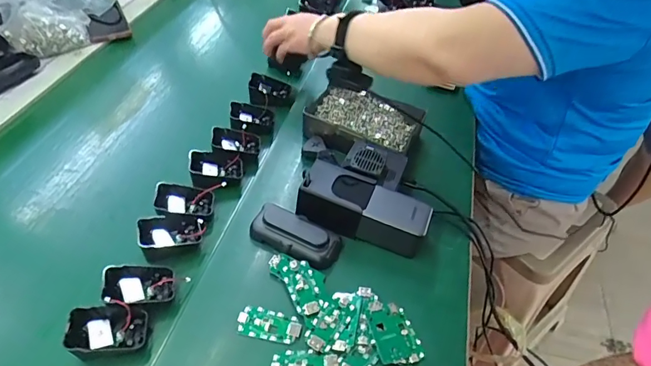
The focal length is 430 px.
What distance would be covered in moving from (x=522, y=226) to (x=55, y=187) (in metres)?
0.741

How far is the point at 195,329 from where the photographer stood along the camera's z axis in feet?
1.446

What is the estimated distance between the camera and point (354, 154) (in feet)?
1.845

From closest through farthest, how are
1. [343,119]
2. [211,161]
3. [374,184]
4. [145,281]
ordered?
[145,281] < [374,184] < [211,161] < [343,119]

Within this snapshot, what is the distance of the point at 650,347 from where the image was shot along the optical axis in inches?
13.93

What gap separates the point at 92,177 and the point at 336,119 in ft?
1.156

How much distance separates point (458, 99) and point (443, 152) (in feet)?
0.293

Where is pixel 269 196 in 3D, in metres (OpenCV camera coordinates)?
(-0.075, 0.017, 0.576)

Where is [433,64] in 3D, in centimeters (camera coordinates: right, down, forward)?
(13.3, -14.7, 53.6)

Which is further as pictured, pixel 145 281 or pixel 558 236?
pixel 558 236

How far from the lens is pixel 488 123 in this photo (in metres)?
0.718

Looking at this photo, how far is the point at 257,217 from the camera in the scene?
52.0 cm

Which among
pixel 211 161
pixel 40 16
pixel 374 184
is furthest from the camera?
pixel 40 16

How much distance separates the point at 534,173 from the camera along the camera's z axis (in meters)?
0.709

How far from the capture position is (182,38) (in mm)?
1054

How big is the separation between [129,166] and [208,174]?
0.132m

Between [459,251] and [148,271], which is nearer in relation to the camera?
[148,271]

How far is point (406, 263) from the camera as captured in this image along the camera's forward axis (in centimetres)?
52.0

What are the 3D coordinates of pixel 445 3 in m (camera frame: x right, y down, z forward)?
(0.280, -0.420, 1.009)

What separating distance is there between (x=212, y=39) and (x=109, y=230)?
481 millimetres

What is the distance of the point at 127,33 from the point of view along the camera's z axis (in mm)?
862

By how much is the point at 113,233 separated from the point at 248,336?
286mm
